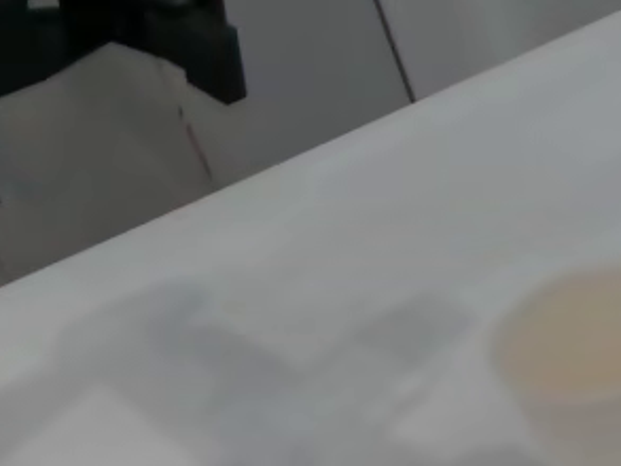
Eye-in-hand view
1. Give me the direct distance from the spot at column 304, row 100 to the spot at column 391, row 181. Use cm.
135 centimeters.
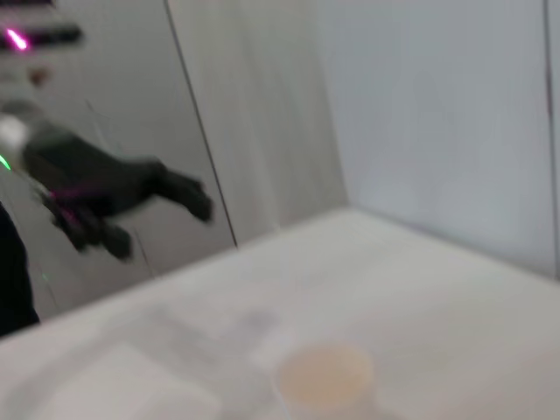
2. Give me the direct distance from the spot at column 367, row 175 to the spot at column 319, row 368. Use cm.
52 centimeters.
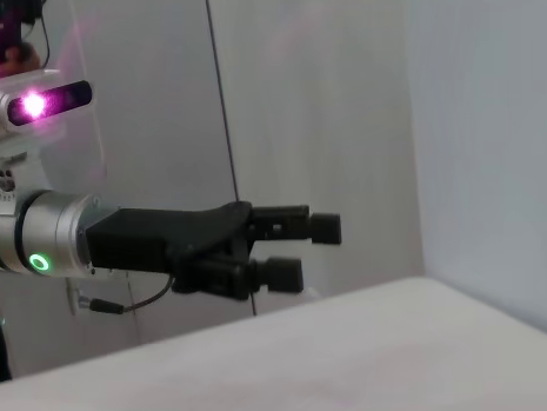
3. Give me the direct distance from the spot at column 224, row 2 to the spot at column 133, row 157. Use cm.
48 centimeters.
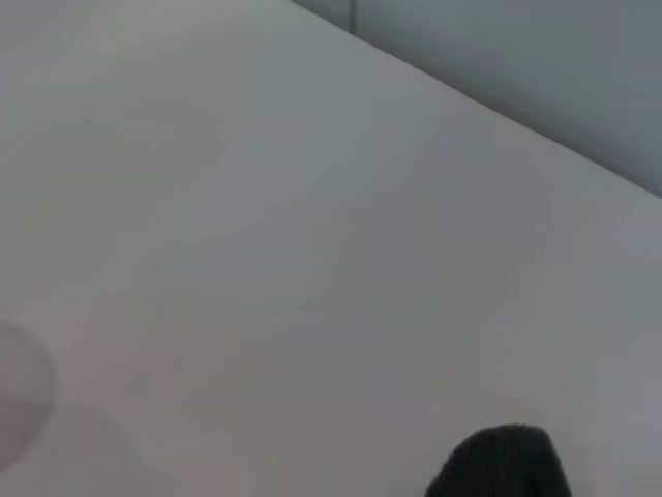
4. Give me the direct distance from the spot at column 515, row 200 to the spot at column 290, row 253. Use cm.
12 centimeters.
